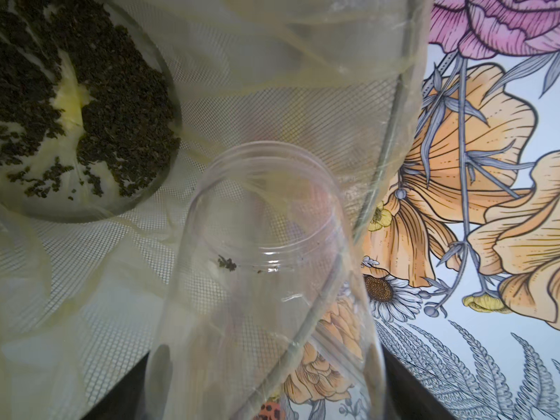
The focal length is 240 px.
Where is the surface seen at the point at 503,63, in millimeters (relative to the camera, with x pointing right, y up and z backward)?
(208, 127, -235)

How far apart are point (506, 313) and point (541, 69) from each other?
10.53 inches

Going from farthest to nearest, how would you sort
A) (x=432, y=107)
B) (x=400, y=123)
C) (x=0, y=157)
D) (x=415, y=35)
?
(x=432, y=107)
(x=0, y=157)
(x=400, y=123)
(x=415, y=35)

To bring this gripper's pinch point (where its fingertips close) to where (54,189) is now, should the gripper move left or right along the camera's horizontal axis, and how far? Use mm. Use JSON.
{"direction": "left", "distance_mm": 240}

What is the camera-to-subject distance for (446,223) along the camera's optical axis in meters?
0.319

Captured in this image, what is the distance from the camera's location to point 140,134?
0.283 metres

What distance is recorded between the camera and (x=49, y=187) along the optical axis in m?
0.239

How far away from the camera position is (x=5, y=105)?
199 mm

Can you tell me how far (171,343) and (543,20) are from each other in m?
0.356

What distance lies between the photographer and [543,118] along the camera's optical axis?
23.3 cm

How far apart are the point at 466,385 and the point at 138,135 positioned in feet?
2.003

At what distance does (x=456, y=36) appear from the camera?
24.7cm

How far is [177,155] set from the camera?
0.965 feet

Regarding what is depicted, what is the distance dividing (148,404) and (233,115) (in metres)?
0.204

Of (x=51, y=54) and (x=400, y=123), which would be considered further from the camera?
(x=51, y=54)

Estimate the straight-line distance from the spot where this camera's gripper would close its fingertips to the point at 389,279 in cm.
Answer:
37.3

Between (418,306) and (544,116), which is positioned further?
(418,306)

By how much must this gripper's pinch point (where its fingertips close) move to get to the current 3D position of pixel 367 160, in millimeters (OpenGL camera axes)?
(66, 87, -80)

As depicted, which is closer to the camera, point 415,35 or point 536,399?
point 415,35

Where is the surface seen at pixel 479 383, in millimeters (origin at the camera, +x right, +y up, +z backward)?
(317, -257, -379)

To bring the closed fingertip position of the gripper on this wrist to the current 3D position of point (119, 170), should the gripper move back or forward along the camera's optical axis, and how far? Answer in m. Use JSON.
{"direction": "forward", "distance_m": 0.187}

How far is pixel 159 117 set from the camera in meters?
0.287

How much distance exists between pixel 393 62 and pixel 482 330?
1.271 feet

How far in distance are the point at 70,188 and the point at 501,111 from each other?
0.459m

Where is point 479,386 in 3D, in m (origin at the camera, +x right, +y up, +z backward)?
(0.318, -0.263, -0.381)

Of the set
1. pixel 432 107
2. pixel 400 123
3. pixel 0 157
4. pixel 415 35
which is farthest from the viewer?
pixel 432 107

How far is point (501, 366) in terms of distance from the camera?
347mm
